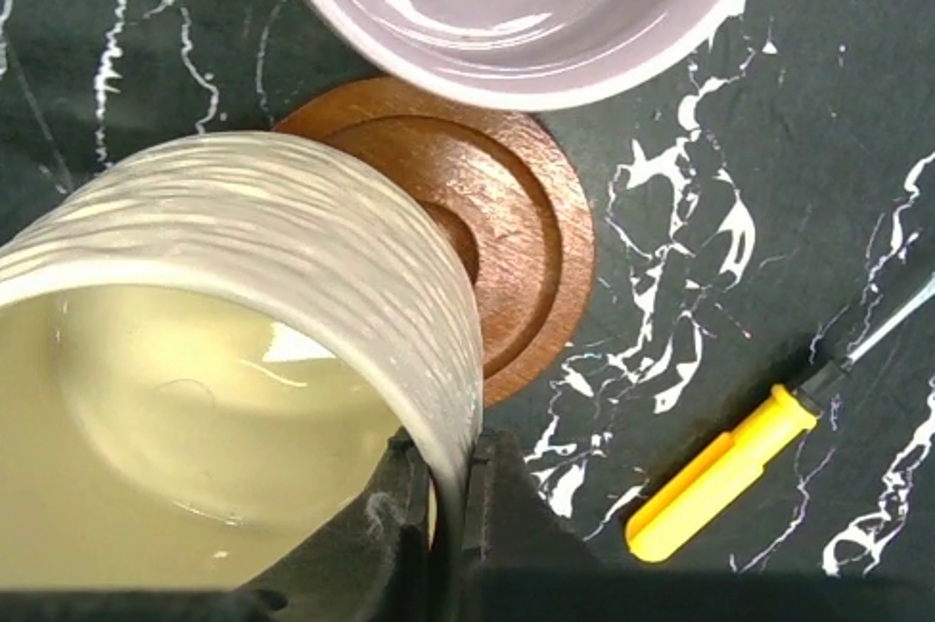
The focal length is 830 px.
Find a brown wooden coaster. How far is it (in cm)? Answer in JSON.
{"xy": [479, 165], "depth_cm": 23.5}
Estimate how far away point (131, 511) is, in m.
0.173
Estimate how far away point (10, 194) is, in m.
0.232
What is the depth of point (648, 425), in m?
0.296
